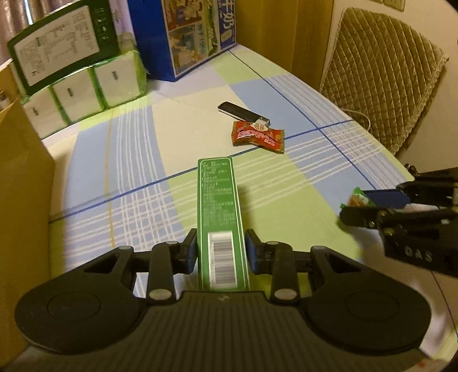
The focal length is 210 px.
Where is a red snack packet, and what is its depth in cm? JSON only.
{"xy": [257, 136], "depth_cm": 25.5}
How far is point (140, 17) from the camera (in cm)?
29.3
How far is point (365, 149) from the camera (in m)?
0.260
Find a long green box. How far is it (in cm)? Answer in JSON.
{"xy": [219, 211], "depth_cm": 14.1}
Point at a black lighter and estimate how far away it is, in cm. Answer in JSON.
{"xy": [242, 113], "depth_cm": 29.8}
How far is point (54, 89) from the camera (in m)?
0.263
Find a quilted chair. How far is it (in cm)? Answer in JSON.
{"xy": [384, 66], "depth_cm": 46.9}
